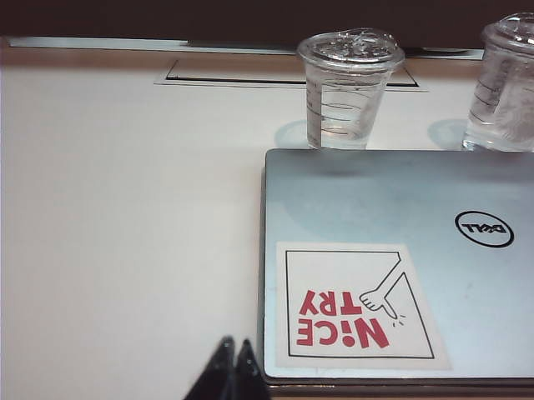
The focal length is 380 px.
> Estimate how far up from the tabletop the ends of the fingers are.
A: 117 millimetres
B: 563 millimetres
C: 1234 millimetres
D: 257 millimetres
A
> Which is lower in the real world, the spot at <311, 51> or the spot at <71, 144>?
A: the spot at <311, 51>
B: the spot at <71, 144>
B
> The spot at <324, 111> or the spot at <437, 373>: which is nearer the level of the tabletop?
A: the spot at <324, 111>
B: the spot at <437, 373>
B
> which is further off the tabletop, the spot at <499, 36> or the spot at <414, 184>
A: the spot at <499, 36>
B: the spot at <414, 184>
A
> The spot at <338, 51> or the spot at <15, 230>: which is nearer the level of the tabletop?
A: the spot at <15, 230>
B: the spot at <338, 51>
A
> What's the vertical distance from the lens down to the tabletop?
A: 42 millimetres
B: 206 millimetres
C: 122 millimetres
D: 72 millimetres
B
